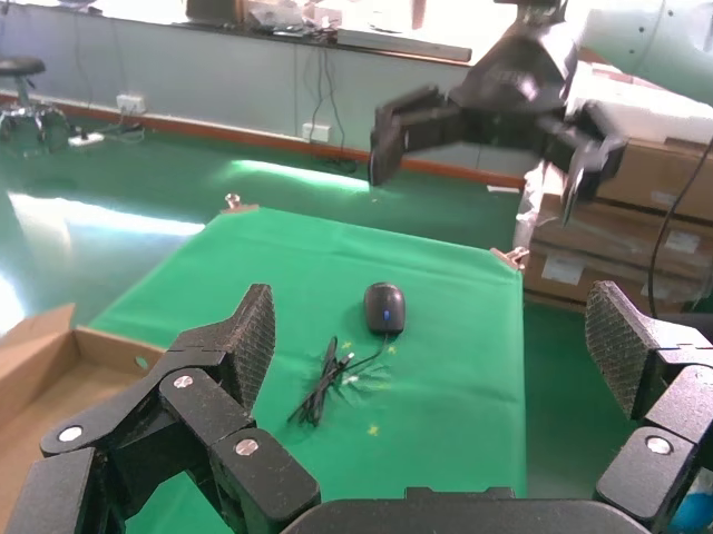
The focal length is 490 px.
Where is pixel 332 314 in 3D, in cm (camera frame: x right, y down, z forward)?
(-2.7, 5.6, 57.6)

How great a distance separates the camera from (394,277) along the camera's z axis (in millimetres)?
625

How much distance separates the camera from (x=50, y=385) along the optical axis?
1.690 ft

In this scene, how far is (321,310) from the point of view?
58.0 cm

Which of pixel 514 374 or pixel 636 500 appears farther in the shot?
pixel 514 374

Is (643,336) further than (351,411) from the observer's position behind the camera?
No

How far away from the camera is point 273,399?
48.8 cm

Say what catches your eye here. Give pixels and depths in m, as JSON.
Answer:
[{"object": "mouse", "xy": [386, 306], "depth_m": 0.546}]

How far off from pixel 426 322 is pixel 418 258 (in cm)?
11.5

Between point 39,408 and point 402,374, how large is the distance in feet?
1.167

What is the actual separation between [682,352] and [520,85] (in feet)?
0.759

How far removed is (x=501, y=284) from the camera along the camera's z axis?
61.6cm

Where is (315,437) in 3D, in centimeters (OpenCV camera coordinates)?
(-3.7, 15.9, 45.4)

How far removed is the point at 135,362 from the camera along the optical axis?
51.4cm

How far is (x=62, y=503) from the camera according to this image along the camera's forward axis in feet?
0.259

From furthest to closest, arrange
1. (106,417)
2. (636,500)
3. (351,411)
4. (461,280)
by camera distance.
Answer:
(461,280), (351,411), (106,417), (636,500)

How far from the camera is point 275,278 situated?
62.3 centimetres

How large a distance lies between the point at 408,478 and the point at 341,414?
0.090 metres
